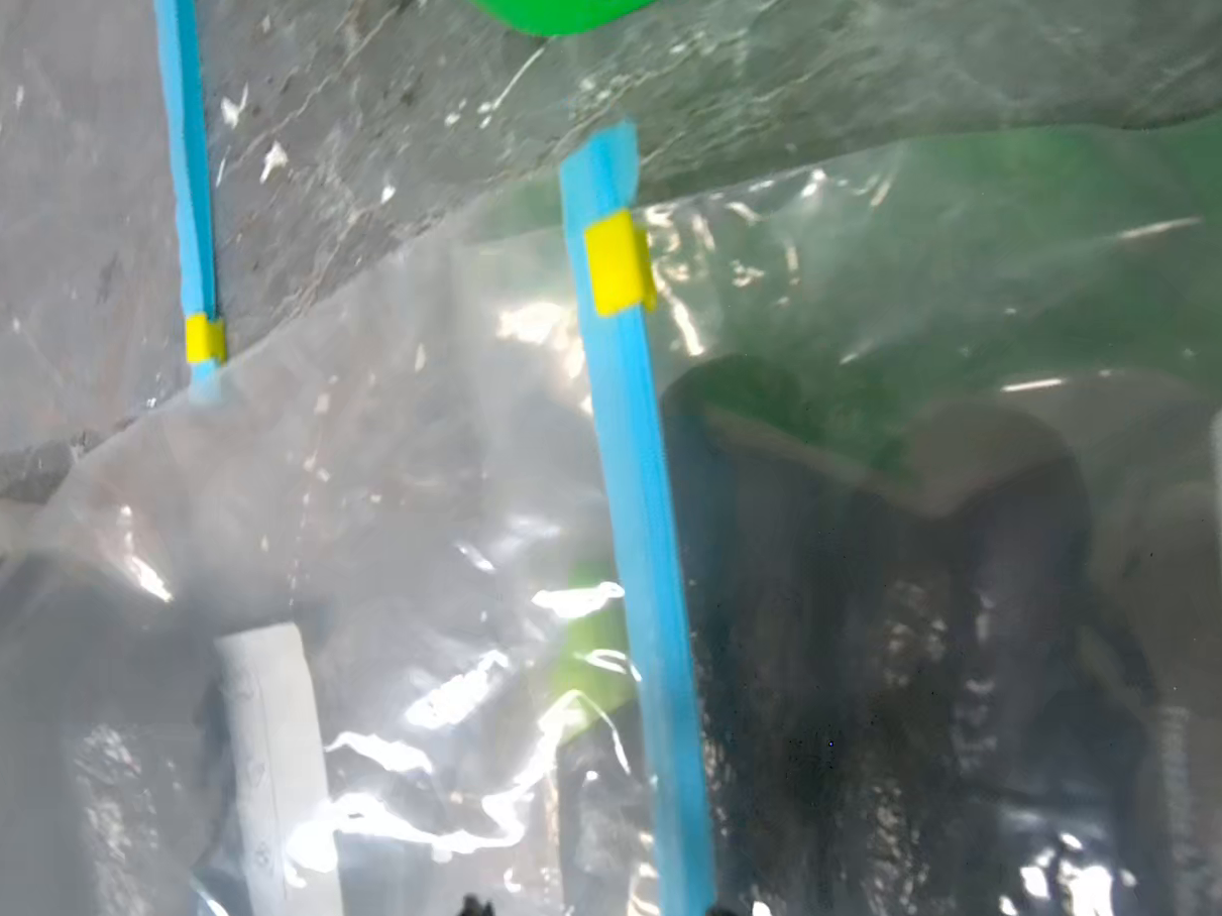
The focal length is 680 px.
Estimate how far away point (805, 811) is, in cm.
12.8
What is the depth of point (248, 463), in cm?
21.7
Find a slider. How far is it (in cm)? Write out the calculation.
Position in the image: (616, 262)
Edges: (610, 215), (627, 309)
Size in pixels = √((627 − 610)² + (309 − 215)²) = 96 px
True size ≈ 1.5 cm
Depth = focal length × true size / size in pixels = 680 × 1.5 / 96 = 10.6 cm
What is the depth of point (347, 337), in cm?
20.1
